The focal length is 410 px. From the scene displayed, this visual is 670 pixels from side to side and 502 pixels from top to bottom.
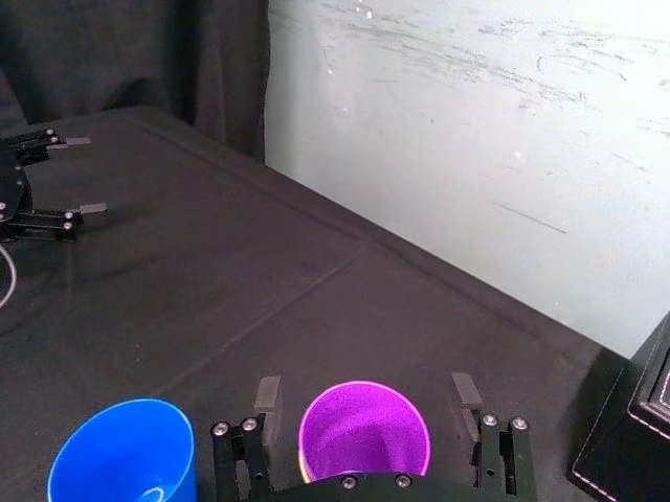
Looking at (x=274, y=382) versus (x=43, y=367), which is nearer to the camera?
(x=274, y=382)

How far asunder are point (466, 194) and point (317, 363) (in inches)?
18.55

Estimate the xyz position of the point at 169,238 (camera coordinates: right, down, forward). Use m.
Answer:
(-0.192, -0.021, 0.464)

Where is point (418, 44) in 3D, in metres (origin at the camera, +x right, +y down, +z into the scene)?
(0.126, -0.341, 0.654)

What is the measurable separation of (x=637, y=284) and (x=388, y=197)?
439mm

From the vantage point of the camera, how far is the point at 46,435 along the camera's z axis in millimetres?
283

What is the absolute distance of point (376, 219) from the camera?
2.884 feet

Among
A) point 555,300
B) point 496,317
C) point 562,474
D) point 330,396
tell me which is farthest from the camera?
point 555,300

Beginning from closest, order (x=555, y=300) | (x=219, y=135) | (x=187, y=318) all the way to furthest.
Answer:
(x=187, y=318)
(x=555, y=300)
(x=219, y=135)

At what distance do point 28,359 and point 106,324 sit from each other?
6.0 cm

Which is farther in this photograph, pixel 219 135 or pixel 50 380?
pixel 219 135

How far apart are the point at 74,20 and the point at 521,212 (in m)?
0.771

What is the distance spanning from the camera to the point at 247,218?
1.664ft

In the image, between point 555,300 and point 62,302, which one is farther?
point 555,300

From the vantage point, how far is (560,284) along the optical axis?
0.652 meters

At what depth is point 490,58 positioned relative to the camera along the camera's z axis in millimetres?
587

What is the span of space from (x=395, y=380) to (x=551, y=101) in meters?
0.452

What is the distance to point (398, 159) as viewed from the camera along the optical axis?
775 millimetres

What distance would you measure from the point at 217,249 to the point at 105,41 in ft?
1.609

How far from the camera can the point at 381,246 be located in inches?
18.87

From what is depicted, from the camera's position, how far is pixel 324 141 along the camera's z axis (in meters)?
0.893

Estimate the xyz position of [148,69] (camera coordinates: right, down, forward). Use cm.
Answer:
(-34.3, -33.9, 73.5)

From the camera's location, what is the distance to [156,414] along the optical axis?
0.734ft
